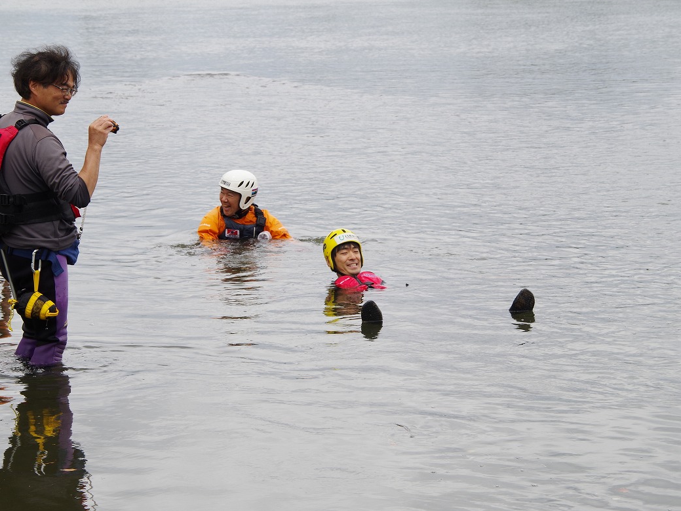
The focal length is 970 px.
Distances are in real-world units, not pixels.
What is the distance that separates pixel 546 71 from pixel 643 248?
23906 mm

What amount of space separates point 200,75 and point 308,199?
22782 millimetres

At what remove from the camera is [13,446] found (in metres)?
6.18

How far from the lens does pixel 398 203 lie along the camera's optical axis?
16.4m

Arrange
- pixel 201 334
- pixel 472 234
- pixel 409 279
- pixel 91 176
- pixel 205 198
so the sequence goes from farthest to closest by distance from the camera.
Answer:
1. pixel 205 198
2. pixel 472 234
3. pixel 409 279
4. pixel 201 334
5. pixel 91 176

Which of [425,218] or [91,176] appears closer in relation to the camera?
[91,176]

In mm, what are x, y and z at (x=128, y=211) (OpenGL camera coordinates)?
(-3515, 727, -16131)

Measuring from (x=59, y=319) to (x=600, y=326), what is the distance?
5.12 metres

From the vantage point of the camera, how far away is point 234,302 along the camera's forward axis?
10.5 m

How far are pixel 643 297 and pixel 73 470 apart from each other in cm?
675

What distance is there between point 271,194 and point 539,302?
824 centimetres

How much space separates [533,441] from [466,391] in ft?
3.50

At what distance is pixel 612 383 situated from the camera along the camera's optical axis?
7.64 m

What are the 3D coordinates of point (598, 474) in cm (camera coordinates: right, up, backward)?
(157, -133, -591)

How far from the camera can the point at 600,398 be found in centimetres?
727

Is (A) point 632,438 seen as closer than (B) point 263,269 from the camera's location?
Yes

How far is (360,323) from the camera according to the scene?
9585 mm

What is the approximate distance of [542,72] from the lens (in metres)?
35.3

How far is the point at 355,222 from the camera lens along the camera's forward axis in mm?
15186

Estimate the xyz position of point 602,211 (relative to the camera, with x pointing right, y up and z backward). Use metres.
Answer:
(4.09, 0.69, -15.17)

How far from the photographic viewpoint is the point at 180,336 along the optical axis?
29.5 feet

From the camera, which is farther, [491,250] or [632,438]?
[491,250]

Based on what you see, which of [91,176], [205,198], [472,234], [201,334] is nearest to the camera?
[91,176]
